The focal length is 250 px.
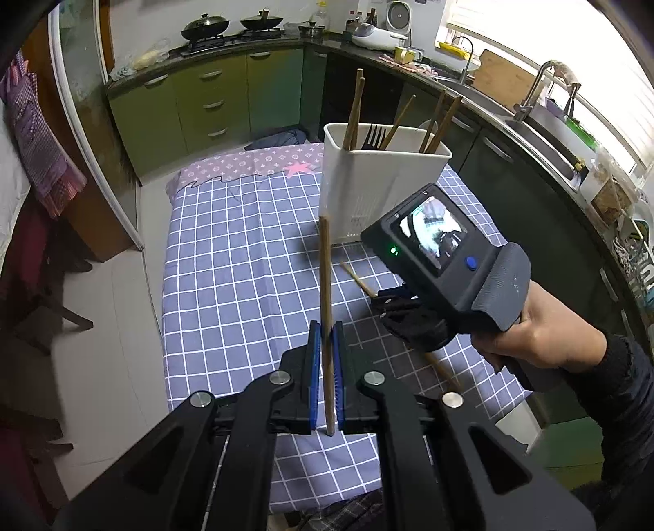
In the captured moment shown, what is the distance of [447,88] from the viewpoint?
739mm

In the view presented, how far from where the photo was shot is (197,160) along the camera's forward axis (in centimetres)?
153.8

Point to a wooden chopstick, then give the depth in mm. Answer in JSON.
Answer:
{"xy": [326, 286], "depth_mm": 131}

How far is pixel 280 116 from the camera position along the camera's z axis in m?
1.623

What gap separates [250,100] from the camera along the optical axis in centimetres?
137.7

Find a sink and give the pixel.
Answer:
[543,147]

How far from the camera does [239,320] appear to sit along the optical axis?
0.938ft

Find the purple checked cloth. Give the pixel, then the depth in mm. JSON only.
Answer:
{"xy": [229, 266], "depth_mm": 323}

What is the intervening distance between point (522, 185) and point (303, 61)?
1529 mm

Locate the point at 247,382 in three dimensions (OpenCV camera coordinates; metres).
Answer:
(-0.085, 0.127, 0.249)

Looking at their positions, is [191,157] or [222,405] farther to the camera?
[191,157]

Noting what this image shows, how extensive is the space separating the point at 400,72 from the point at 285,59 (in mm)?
887

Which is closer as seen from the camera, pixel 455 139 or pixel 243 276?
pixel 243 276

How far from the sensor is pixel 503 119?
680 millimetres

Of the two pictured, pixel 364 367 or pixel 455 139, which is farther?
pixel 455 139

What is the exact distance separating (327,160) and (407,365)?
0.255 m

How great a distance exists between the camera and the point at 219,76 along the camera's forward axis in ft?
3.626

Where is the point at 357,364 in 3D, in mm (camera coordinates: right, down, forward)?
(12, 35, 85)

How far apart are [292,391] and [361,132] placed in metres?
0.275

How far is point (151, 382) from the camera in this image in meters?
0.811

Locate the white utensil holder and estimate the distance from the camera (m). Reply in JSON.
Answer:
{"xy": [380, 192], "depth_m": 0.279}
